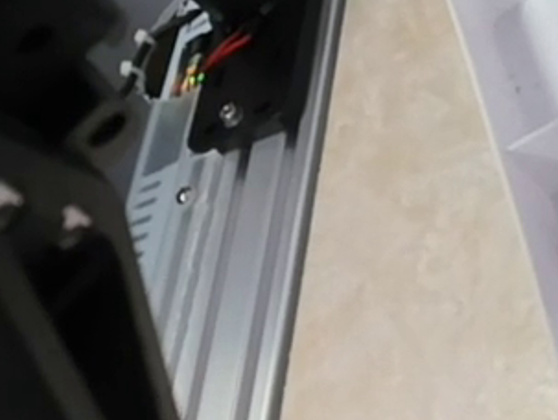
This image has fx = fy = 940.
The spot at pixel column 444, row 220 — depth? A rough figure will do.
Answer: Depth: 353 mm.
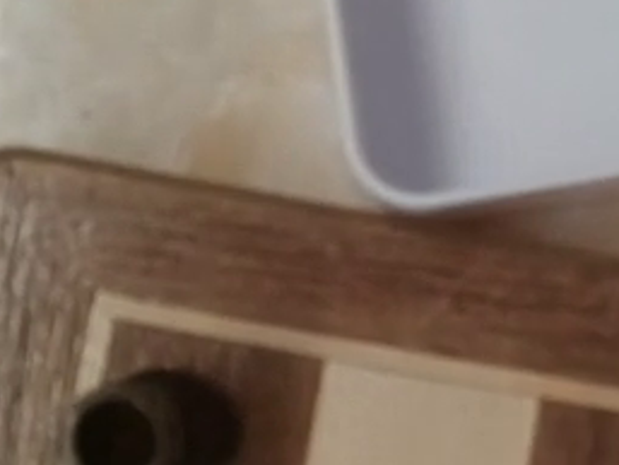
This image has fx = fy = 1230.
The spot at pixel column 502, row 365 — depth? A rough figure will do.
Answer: Depth: 167 mm.
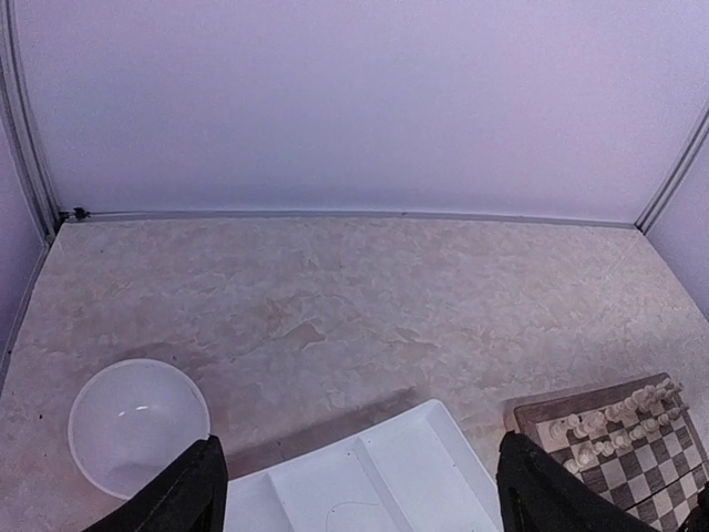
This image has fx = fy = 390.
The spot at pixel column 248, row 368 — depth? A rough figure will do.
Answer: Depth: 359 mm.
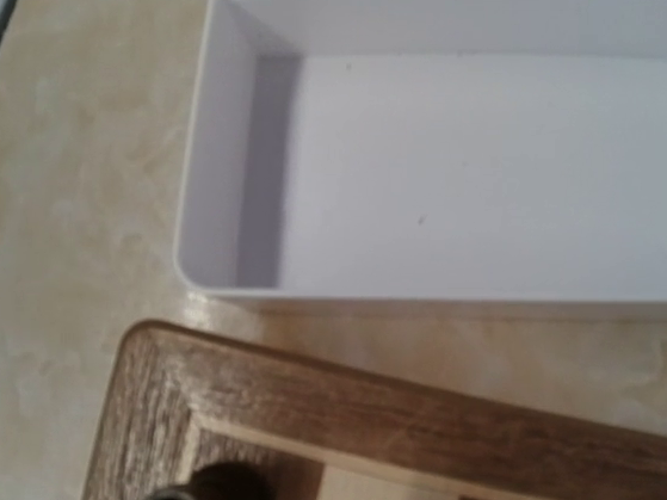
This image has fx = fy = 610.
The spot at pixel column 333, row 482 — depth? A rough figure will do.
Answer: Depth: 128 mm.
